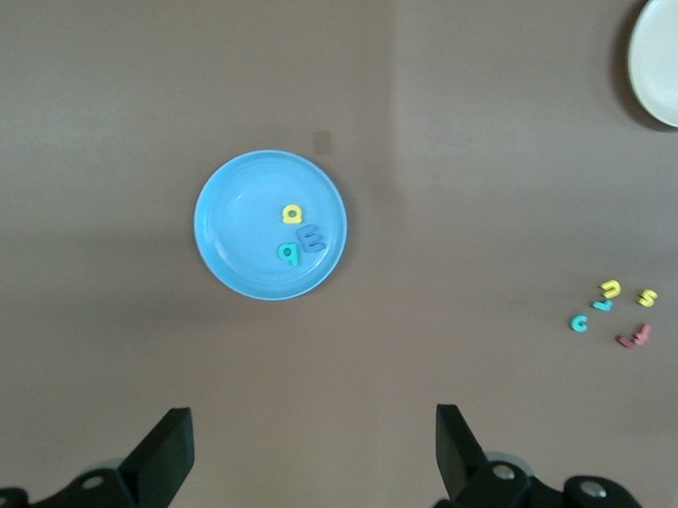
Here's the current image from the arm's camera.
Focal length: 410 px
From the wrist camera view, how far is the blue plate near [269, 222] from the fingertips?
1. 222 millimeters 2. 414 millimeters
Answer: 2. 414 millimeters
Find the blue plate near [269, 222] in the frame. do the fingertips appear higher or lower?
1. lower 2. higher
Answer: 1. lower
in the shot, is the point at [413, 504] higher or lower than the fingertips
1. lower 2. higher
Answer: 1. lower
